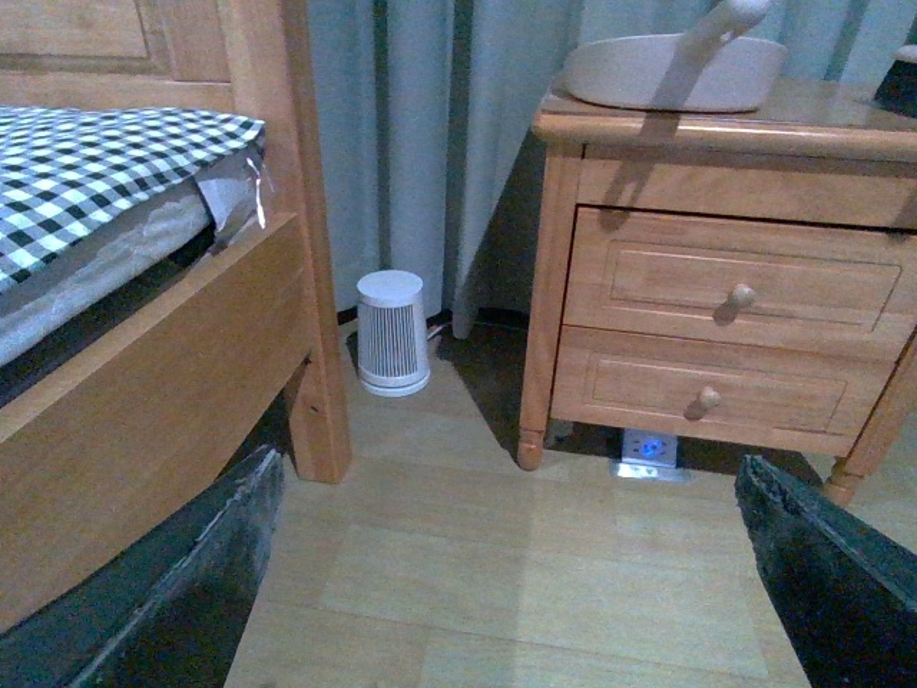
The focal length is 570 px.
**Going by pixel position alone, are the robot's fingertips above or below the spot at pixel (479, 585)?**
above

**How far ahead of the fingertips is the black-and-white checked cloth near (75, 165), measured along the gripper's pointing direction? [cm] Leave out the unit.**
29.2

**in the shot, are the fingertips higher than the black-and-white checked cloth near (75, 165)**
no

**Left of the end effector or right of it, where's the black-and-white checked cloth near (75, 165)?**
left

